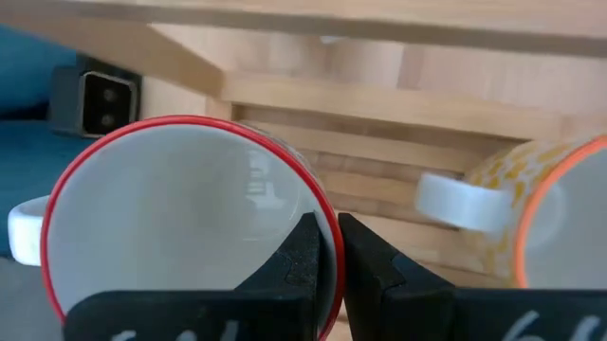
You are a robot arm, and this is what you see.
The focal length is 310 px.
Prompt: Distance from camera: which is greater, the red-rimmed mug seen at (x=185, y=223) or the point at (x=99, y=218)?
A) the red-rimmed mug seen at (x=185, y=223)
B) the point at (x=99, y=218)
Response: A)

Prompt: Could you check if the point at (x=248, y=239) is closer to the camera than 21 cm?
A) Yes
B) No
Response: A)

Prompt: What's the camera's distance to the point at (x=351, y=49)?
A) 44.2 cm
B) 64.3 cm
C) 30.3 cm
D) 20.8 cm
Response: D)

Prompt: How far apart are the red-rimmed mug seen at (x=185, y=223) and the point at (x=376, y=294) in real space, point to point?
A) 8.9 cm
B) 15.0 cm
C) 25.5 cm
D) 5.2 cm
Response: A)

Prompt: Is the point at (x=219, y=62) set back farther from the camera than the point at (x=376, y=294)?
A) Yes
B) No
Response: A)

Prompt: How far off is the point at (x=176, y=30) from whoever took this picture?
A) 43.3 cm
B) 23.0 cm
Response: B)

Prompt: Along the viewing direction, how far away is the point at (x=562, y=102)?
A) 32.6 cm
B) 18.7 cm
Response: B)

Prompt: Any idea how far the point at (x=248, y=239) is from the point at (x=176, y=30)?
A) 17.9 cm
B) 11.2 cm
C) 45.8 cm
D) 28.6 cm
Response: A)

